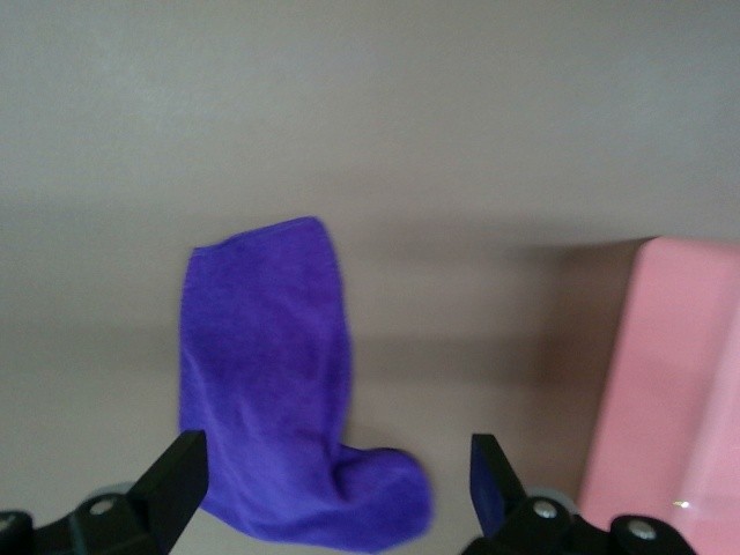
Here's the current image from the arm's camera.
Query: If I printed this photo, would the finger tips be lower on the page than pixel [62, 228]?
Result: Yes.
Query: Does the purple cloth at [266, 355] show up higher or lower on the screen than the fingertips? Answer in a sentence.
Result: The purple cloth at [266, 355] is higher in the shot.
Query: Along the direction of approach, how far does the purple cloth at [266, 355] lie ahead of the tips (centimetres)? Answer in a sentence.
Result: The fingertips would come level with the purple cloth at [266, 355] after a forward move of 13.6 cm.
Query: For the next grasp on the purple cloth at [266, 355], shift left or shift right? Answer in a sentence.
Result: To grasp the purple cloth at [266, 355], the jaws have to slide left.
